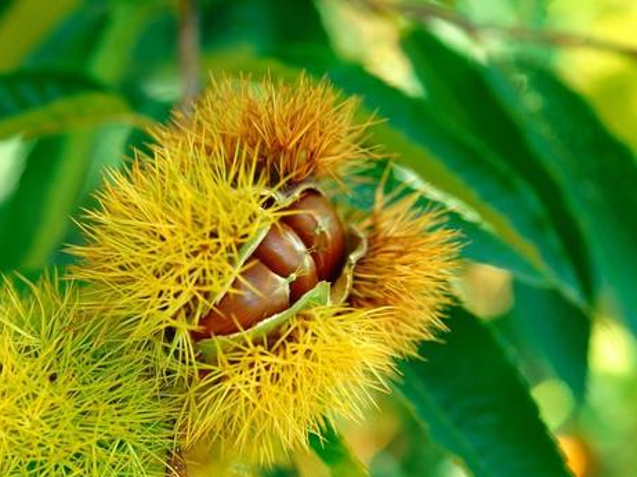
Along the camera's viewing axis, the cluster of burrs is 313 mm out.
